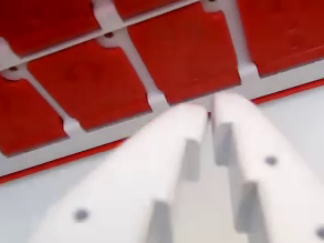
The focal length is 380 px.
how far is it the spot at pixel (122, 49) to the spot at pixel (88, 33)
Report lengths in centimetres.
1.2 centimetres
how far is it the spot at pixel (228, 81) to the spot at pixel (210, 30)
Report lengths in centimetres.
2.3 centimetres
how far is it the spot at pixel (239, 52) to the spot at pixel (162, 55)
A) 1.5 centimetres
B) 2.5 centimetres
B
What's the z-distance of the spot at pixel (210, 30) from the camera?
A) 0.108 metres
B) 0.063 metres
A
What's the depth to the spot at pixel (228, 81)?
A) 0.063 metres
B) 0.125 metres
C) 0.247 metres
B
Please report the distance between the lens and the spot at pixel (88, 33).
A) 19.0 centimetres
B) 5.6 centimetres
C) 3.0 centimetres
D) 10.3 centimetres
D
